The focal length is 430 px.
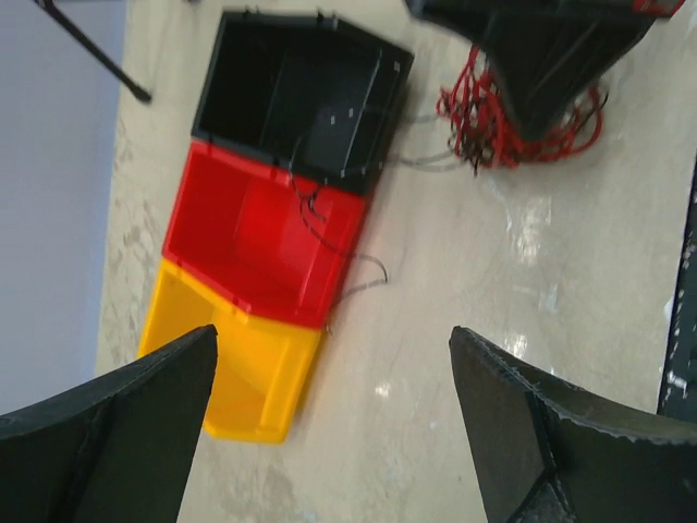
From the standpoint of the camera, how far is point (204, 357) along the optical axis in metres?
0.133

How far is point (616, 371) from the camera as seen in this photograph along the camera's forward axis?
0.896 ft

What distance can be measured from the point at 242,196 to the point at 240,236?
0.145 ft

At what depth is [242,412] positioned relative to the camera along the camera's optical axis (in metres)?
0.406

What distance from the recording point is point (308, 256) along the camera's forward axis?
0.416 meters

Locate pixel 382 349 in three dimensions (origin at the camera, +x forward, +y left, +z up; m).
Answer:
(0.371, -0.024, -0.073)

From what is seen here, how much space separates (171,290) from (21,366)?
36.5cm

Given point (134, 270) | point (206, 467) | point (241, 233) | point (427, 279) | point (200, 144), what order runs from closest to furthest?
point (427, 279) → point (200, 144) → point (241, 233) → point (206, 467) → point (134, 270)

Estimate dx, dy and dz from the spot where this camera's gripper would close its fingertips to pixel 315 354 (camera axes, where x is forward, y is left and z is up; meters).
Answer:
(0.264, 0.031, -0.062)

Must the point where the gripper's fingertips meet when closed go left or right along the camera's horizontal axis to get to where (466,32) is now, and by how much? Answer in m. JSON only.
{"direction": "right", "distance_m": 0.051}

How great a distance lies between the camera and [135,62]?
24.02 inches

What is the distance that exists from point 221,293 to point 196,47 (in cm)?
34.8

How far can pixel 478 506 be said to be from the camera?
0.321m

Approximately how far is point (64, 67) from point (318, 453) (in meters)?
0.640

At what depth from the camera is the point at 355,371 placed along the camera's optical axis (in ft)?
1.265

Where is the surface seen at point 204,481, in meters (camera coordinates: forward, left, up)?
(0.503, 0.181, -0.258)

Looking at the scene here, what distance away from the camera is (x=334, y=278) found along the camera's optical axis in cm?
36.5

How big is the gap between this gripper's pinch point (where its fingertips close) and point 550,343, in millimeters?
209

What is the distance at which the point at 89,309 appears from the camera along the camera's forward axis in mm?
667

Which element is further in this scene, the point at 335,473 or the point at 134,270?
the point at 134,270

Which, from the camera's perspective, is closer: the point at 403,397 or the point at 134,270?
the point at 403,397

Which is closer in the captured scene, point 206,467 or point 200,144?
point 200,144

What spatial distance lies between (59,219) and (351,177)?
1.704ft

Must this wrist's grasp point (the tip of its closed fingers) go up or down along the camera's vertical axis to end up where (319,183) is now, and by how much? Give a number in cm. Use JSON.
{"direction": "up", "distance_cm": 8.9}

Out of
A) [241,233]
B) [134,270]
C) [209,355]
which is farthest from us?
[134,270]

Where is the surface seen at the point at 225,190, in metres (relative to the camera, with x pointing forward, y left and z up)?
(0.448, 0.137, 0.079)

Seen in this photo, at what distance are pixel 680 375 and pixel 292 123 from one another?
0.380m
